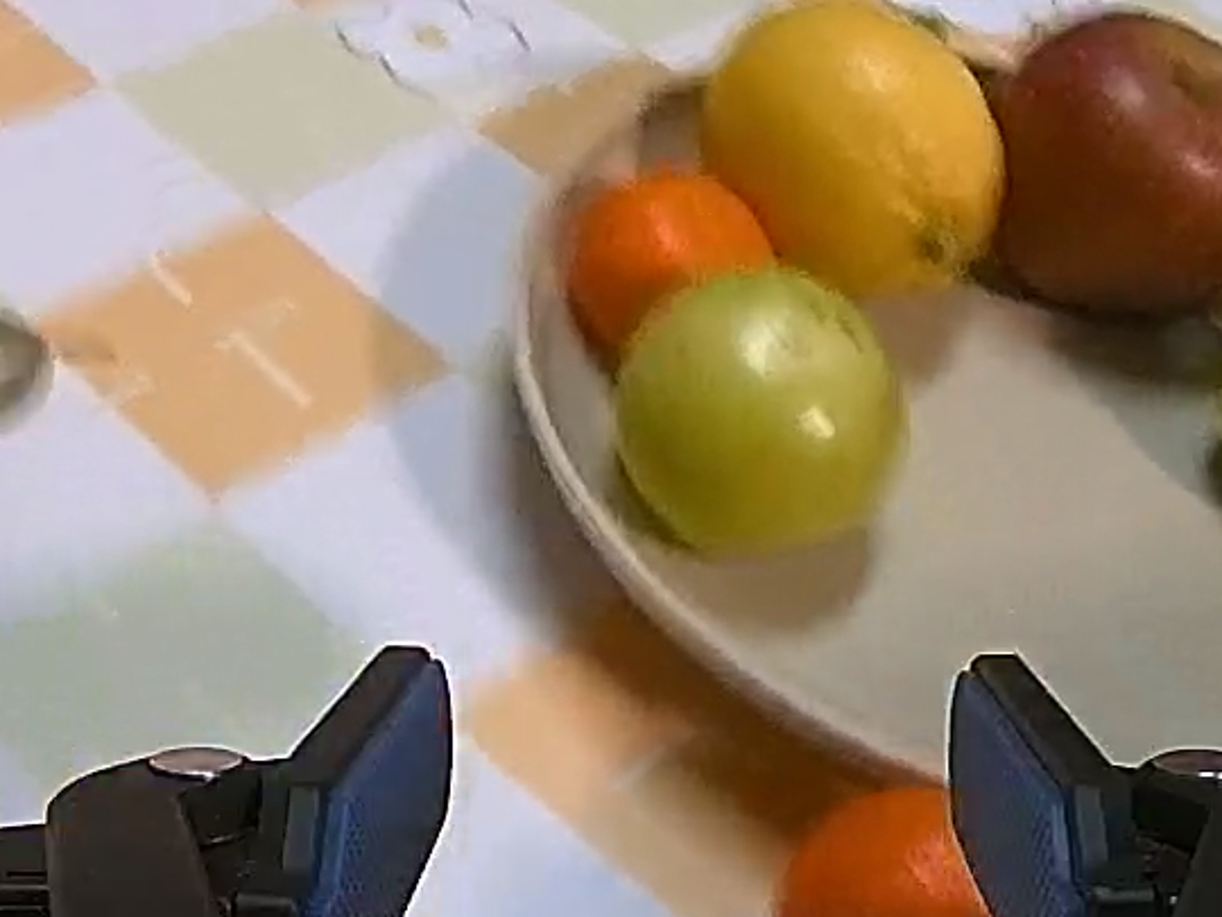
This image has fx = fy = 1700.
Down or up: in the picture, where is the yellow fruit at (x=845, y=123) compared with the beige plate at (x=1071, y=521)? up
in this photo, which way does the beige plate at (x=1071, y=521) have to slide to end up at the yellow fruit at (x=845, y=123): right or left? left
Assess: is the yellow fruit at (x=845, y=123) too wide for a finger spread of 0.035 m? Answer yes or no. Yes.
